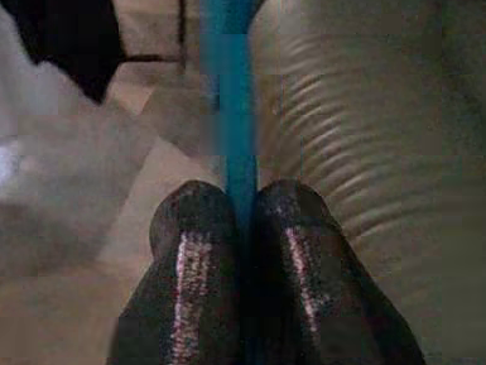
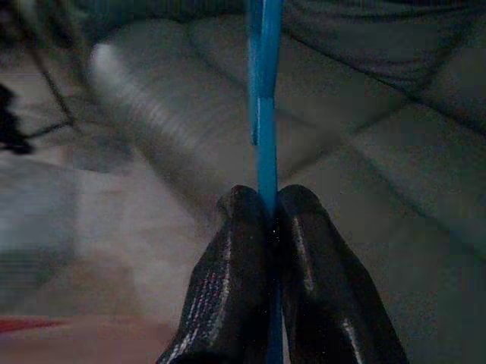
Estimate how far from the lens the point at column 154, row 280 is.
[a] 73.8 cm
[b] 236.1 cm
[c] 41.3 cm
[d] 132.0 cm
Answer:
a
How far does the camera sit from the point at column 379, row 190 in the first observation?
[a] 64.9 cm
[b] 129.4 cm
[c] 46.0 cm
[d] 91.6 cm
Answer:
c
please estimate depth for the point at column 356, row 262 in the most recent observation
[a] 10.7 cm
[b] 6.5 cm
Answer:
b
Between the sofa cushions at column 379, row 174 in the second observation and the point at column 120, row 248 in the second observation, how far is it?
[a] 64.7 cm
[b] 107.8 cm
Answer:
a
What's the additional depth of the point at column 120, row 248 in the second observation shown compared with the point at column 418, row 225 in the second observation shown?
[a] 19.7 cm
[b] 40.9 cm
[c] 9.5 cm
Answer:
b
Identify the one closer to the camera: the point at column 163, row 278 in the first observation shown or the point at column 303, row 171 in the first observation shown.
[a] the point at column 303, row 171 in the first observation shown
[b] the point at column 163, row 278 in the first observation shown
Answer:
b
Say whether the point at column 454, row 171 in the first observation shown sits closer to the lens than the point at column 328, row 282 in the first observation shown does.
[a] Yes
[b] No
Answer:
b
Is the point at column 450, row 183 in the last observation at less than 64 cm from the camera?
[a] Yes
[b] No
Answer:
a
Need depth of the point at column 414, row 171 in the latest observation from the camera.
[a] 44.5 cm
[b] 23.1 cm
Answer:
a
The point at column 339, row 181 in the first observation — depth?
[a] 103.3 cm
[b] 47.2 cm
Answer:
b
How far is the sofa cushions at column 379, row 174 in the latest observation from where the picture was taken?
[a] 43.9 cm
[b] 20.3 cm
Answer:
a
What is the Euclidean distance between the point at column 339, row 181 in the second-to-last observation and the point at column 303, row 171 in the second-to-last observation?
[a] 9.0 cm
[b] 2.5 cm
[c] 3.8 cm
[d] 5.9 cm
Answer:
c
